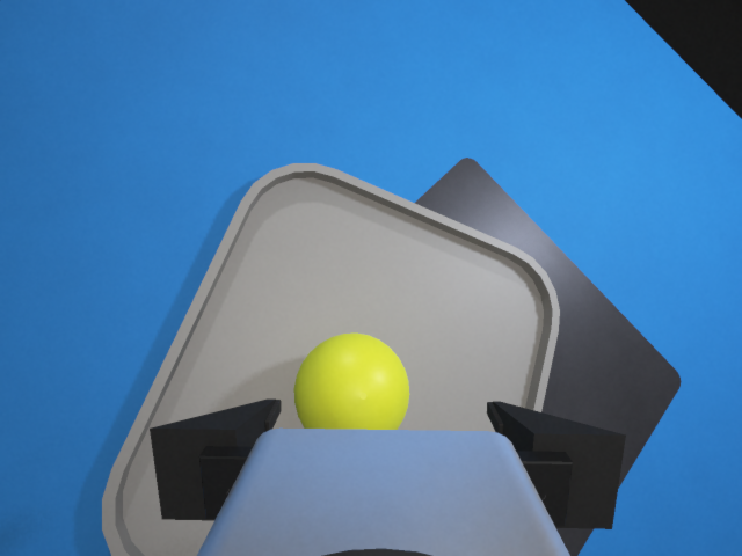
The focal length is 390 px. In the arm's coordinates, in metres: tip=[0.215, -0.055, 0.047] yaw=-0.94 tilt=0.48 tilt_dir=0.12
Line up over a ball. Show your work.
Ball: pixel (351, 385)
Going straight down, the gripper lands at: (366, 398)
Error right in the picture ~ -0.008 m
Error up in the picture ~ 0.007 m
Picture right, in the arm's axes = (cos(yaw), sin(yaw)) = (cos(-0.94), sin(-0.94)) = (0.590, -0.808)
Picture up, in the arm's axes = (-sin(yaw), cos(yaw)) = (0.808, 0.590)
Move = error right * picture right + error up * picture up = -0.008 * (0.590, -0.808) + 0.007 * (0.808, 0.590) = (0.001, 0.011) m
New position = tip + move = (0.215, -0.055) + (0.001, 0.011) = (0.216, -0.044) m
Distance to move = sqrt(0.001**2 + 0.011**2) = 0.011 m
Already lined up (within 0.02 m)? 0.011 < 0.02, so yes
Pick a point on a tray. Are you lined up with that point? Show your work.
Tray: pixel (322, 285)
Going straight down, the gripper lands at: (366, 398)
Error right in the picture ~ -0.019 m
Error up in the picture ~ 0.074 m
Picture right, in the arm's axes = (cos(yaw), sin(yaw)) = (cos(-0.94), sin(-0.94)) = (0.590, -0.808)
Picture up, in the arm's axes = (-sin(yaw), cos(yaw)) = (0.808, 0.590)
Move = error right * picture right + error up * picture up = -0.019 * (0.590, -0.808) + 0.074 * (0.808, 0.590) = (0.049, 0.059) m
New position = tip + move = (0.215, -0.055) + (0.049, 0.059) = (0.264, 0.004) m
Distance to move = sqrt(0.049**2 + 0.059**2) = 0.077 m
Lined up (within 0.02 m)? 0.077 >= 0.02, so no
